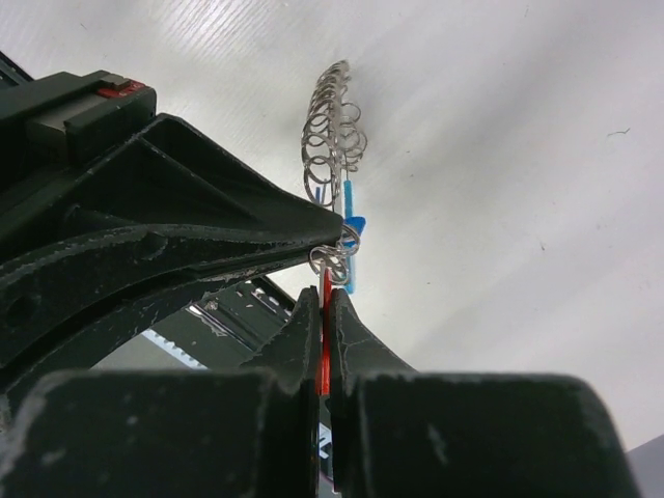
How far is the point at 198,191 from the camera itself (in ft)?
0.45

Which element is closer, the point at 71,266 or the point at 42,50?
the point at 71,266

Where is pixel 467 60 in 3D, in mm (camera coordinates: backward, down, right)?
(-306, -144, 103)

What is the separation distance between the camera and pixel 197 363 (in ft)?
1.40

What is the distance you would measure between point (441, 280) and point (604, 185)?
162 millimetres

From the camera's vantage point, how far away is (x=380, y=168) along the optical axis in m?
0.34

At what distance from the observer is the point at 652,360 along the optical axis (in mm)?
432

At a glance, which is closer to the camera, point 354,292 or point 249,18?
point 249,18

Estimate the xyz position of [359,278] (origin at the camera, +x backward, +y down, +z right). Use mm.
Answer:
(-387, 27, 26)

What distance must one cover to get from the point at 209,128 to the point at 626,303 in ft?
1.41

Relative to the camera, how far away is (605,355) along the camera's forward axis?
0.43m

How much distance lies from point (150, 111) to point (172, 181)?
28 millimetres

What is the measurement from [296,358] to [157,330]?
37.0 centimetres

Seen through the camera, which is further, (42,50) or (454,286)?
(454,286)

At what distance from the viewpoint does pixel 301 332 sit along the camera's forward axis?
100 mm

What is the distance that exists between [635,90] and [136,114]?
1.192 ft

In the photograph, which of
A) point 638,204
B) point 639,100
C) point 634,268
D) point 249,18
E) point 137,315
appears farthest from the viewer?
point 634,268

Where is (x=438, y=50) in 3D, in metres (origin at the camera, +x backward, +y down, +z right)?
(-0.302, -0.150, 0.080)

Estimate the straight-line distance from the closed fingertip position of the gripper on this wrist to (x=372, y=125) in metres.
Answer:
0.21

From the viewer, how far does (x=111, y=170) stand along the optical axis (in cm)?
11.7

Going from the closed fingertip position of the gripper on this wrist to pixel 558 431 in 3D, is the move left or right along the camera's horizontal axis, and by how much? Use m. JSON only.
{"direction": "right", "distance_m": 0.019}

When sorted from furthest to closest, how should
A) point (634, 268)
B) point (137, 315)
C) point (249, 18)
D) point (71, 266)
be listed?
point (634, 268) → point (249, 18) → point (137, 315) → point (71, 266)

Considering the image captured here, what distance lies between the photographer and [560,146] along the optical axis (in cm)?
33.4

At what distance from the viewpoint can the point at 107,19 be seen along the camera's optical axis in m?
0.29

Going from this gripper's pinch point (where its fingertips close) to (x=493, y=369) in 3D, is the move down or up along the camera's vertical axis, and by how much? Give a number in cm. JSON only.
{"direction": "down", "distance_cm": 11.3}

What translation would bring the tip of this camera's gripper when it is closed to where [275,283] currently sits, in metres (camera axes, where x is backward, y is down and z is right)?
(-0.240, 0.015, -0.052)

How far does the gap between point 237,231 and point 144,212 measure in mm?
29
